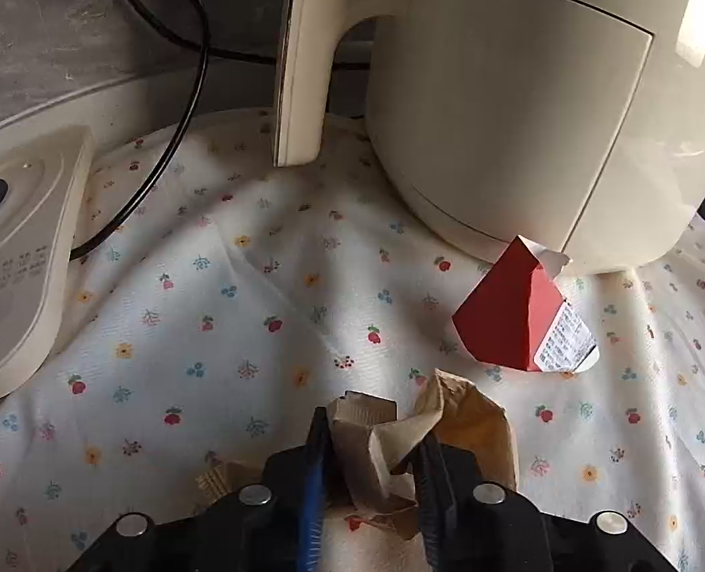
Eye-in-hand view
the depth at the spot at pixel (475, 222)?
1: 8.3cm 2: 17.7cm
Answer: 2
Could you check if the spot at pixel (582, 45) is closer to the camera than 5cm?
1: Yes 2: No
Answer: 2
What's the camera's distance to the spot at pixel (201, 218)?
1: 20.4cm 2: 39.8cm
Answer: 1
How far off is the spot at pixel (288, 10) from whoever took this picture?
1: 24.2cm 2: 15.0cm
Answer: 2
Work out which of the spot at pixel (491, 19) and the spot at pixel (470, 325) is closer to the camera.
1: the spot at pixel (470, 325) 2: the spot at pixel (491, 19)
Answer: 2
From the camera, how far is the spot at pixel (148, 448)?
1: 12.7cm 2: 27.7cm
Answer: 1
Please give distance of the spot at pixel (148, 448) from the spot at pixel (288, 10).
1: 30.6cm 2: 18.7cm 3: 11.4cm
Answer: 2
